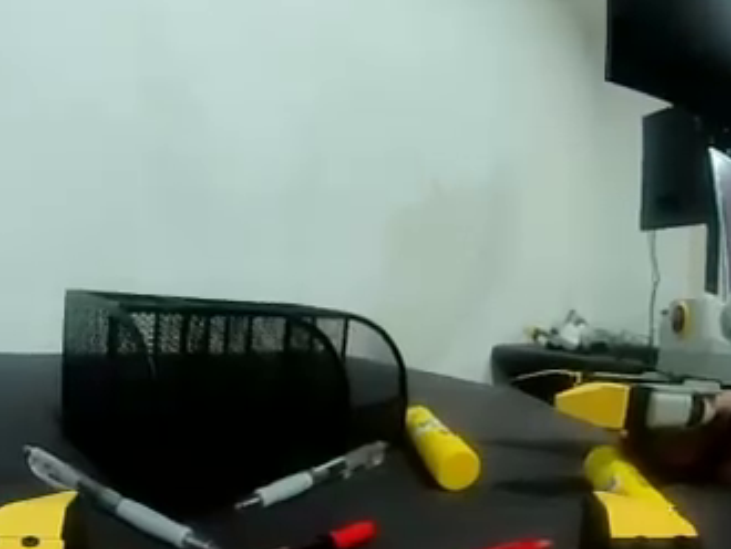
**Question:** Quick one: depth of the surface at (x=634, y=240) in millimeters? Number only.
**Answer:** 2130

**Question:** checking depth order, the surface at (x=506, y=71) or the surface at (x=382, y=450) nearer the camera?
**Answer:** surface at (x=382, y=450)

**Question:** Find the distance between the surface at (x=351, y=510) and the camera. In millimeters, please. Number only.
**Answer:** 232

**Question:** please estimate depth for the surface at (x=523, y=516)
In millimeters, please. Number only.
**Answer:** 234

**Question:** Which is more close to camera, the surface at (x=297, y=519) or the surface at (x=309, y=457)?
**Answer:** surface at (x=297, y=519)

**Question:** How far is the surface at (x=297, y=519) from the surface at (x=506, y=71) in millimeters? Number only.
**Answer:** 1428

